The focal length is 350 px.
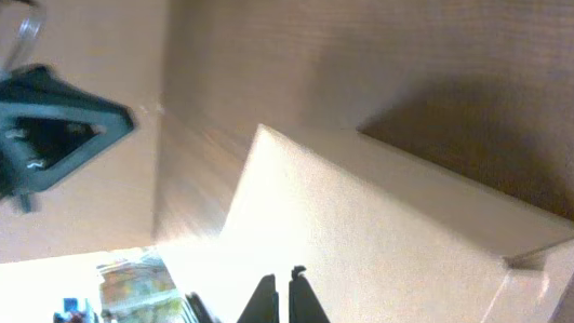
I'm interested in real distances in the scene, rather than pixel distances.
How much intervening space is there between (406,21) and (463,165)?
12.9 centimetres

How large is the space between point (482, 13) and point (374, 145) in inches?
4.76

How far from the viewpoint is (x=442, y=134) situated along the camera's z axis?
0.858 ft

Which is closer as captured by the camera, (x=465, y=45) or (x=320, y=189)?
(x=320, y=189)

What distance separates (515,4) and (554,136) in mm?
87

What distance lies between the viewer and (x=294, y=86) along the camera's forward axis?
1.392 ft

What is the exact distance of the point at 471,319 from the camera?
0.136 metres

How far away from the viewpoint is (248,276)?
0.929ft

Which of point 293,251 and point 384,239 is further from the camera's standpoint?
point 293,251

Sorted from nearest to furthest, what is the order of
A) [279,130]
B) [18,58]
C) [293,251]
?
[293,251] < [279,130] < [18,58]

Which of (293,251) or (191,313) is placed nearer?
(293,251)

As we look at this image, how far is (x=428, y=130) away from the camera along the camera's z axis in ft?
0.889

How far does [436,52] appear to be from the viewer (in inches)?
10.50

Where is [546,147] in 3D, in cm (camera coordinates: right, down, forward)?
(15.3, -0.8, 20.6)

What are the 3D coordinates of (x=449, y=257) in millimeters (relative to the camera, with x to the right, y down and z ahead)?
(68, 40, 146)

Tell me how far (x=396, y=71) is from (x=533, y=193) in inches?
5.56

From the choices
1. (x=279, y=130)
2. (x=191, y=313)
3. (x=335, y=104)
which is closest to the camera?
(x=279, y=130)

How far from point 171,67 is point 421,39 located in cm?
74.7

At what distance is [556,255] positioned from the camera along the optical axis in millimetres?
156

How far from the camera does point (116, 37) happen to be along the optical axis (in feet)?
2.733

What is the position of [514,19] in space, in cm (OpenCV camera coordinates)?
(14.4, -9.0, 22.1)

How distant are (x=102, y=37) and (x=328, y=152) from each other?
79.7 cm

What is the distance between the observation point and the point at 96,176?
0.961 m
